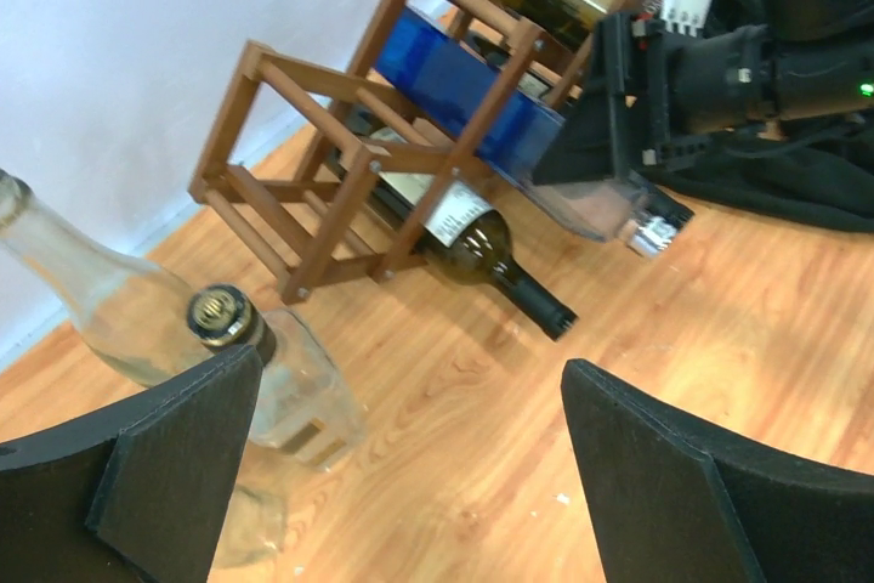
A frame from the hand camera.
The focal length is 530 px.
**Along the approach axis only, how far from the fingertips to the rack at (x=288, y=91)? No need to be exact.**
It's 24 centimeters.

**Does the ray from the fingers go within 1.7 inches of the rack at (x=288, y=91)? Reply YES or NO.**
NO

